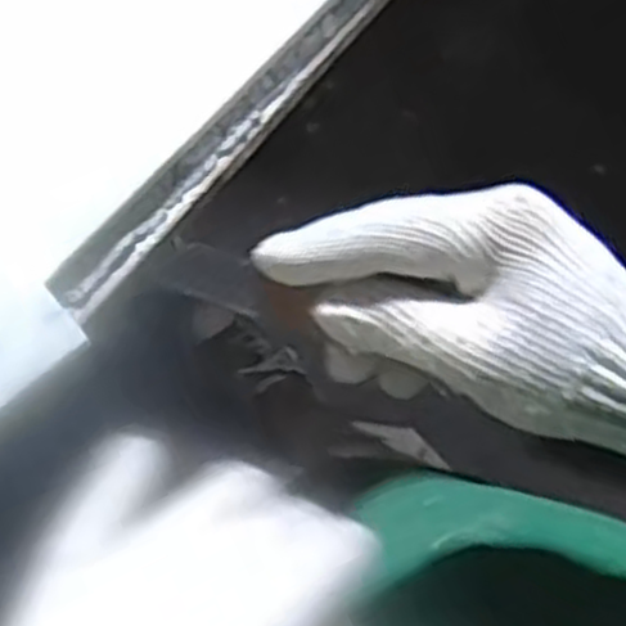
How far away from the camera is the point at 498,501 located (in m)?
0.56

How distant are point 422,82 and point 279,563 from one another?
1077 millimetres

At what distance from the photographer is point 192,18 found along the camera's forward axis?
1.333 ft

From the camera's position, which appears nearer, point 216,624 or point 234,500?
point 216,624

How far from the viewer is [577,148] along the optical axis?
134.8 centimetres

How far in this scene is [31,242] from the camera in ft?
1.19

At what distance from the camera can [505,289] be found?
33.2 cm

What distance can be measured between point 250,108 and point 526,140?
3.211 feet

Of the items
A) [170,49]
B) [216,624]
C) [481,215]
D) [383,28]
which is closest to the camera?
[216,624]

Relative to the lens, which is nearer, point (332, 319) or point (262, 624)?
point (262, 624)

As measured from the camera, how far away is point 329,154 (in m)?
1.31

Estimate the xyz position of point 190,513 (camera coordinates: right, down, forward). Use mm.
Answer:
(-39, 64, 328)

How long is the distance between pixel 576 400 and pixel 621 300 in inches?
1.37

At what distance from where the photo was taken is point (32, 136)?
1.245 ft

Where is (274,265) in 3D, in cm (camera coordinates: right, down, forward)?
(-1.3, -1.6, 35.5)

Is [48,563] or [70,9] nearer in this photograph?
[48,563]

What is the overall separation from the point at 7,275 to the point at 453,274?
0.503 feet

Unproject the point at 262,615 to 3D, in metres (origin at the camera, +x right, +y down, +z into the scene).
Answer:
(-0.014, 0.086, 0.293)

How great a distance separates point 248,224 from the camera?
130.0 centimetres

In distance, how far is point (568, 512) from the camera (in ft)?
1.80

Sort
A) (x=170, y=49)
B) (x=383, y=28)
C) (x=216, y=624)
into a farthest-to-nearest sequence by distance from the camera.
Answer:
(x=383, y=28) → (x=170, y=49) → (x=216, y=624)

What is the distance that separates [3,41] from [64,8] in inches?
1.12
